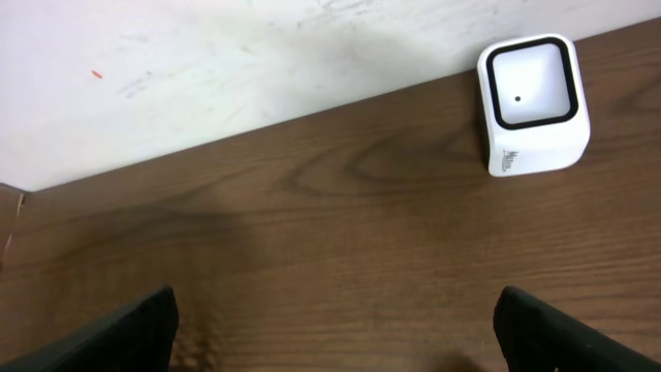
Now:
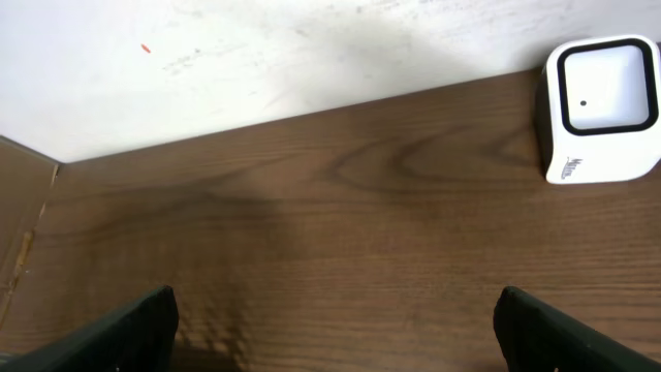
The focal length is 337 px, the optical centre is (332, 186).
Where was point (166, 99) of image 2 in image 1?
[125, 122]
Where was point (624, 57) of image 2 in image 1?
[544, 55]
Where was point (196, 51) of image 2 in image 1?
[148, 73]
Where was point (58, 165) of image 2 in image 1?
[23, 194]
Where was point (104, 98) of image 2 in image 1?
[63, 125]
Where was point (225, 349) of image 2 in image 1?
[195, 364]
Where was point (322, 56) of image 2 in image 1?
[271, 70]
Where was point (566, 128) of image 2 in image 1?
[499, 124]
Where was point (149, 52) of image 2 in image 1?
[100, 77]
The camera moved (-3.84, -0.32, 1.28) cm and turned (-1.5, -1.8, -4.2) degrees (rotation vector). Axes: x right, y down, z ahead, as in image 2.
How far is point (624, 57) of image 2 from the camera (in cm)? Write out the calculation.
Same point in image 1: (544, 55)
Lens distortion: small
Corrected for the turn = (544, 55) rotated by (1.5, 1.8, 4.2) degrees = (571, 59)
Disparity in x = 571 - 624 = -53 px
Pixels from centre = 571 - 332 = 239 px
Depth = (focal length * move right - pixels from centre * move ahead) / disparity = (337 * (-3.84) - 239 * 1.28) / (-53) = (-1294.08 - 305.92) / (-53) = -1600 / (-53) = 30.2 cm
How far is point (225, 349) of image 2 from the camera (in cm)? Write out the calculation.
Same point in image 1: (195, 364)
Lens distortion: small
Corrected for the turn = (195, 364) rotated by (1.5, 1.8, 4.2) degrees = (197, 341)
Disparity in x = 197 - 225 = -28 px
Pixels from centre = 197 - 332 = -135 px
Depth = (focal length * move right - pixels from centre * move ahead) / disparity = (337 * (-3.84) - (-135) * 1.28) / (-28) = (-1294.08 - (-172.8)) / (-28) = -1121.28 / (-28) = 40.0 cm
